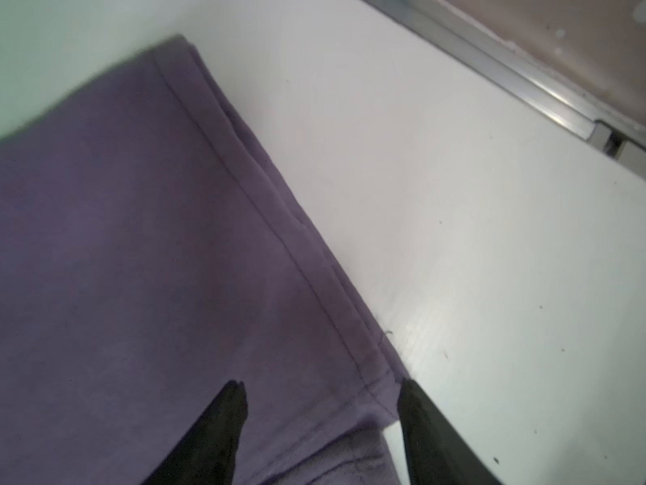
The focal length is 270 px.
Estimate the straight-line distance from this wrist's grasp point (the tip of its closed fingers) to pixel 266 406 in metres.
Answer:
0.05

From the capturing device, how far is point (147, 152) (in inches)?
5.10

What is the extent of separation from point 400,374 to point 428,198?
80 millimetres

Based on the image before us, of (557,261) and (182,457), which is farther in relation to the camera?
(557,261)

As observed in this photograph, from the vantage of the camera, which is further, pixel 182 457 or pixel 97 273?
pixel 97 273

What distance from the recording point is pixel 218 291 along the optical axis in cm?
12.8

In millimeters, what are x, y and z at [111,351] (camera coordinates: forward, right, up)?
(126, -99, -47)

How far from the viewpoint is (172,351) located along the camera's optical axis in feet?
0.42

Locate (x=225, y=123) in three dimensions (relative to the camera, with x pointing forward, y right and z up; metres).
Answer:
(0.131, -0.047, 0.054)

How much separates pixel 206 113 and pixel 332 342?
119mm

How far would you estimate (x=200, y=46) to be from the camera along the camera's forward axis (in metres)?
0.14

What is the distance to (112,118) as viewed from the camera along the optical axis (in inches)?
5.08

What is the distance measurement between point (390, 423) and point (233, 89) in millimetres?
168

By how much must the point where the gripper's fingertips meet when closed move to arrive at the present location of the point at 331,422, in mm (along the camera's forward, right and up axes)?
(31, 4, -28)

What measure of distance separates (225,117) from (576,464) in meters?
0.23

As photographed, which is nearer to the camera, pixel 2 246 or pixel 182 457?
pixel 182 457

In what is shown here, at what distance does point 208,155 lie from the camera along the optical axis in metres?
0.13

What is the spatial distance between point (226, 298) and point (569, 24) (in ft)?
0.80

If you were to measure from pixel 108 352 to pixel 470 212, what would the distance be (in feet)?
0.60

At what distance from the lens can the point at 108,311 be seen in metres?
0.13

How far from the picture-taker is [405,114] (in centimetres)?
13.6

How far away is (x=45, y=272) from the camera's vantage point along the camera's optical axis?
12.6cm

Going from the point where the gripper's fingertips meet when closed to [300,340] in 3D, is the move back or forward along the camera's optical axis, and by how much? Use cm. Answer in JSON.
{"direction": "forward", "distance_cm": 3.3}

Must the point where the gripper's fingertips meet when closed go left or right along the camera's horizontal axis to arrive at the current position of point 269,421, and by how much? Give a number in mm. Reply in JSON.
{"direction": "left", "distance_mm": 25}

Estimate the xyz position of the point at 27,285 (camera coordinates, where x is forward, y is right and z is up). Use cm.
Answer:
(12.6, -13.8, -1.9)
